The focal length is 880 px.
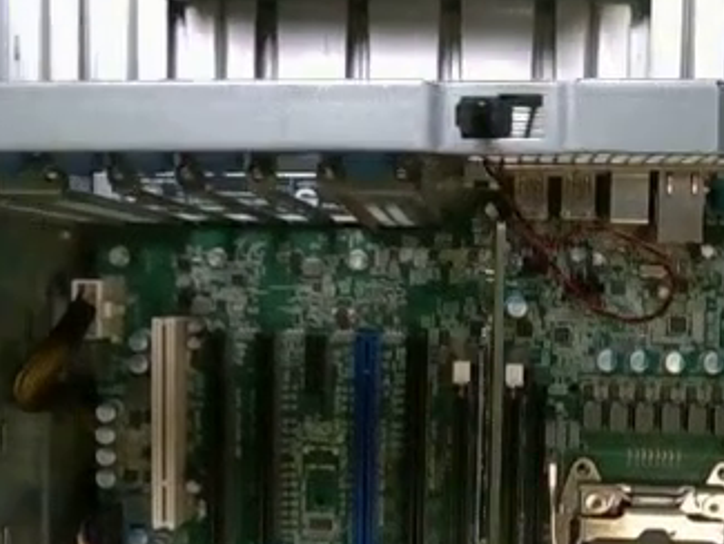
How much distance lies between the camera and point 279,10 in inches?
15.29

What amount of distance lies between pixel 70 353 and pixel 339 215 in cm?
10.7

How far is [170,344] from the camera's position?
35.4cm

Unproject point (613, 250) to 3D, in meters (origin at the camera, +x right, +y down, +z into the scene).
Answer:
(0.101, -0.008, 0.348)

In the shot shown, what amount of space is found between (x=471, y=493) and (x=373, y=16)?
0.669 ft

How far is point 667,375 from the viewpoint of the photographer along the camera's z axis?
0.342 meters

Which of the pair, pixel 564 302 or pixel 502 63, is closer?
pixel 564 302

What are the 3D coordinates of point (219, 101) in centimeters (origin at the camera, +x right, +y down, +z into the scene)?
(-3.3, -4.0, 21.3)

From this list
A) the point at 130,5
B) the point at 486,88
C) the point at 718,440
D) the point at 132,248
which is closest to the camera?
the point at 486,88

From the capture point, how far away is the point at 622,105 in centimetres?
20.2

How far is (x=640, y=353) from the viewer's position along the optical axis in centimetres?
33.6

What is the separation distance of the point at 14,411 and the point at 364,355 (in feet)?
0.433

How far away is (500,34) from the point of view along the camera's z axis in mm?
376

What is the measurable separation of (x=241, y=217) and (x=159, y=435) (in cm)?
9.4

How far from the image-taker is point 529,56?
37.4 centimetres

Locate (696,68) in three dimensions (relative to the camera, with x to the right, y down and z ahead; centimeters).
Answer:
(13.9, -8.4, 36.5)

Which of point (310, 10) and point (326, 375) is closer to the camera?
point (326, 375)

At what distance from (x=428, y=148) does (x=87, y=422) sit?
228mm

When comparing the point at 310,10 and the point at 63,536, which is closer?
the point at 63,536

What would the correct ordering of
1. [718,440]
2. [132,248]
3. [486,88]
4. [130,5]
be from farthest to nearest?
[130,5] → [132,248] → [718,440] → [486,88]

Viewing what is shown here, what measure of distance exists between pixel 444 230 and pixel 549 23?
100 millimetres

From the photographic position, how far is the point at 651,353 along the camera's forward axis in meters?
0.344

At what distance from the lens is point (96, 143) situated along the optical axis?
217 millimetres
